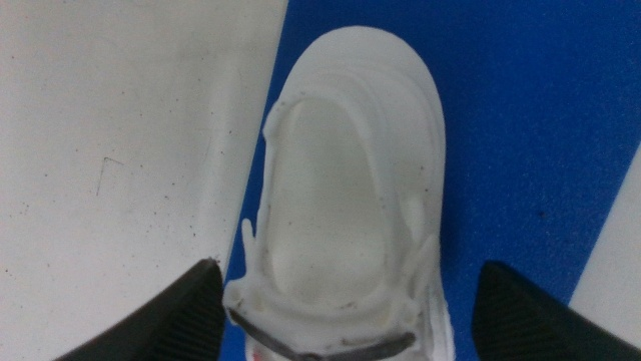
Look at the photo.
**Question:** Camera-to-sandal @ (346, 201) range? Tell me briefly.
**Answer:** Somewhere near 132 millimeters.

**Question:** Is the sandal @ (346, 201) within 40 millimeters of the gripper's line of approach? (yes/no)
**Answer:** Yes.

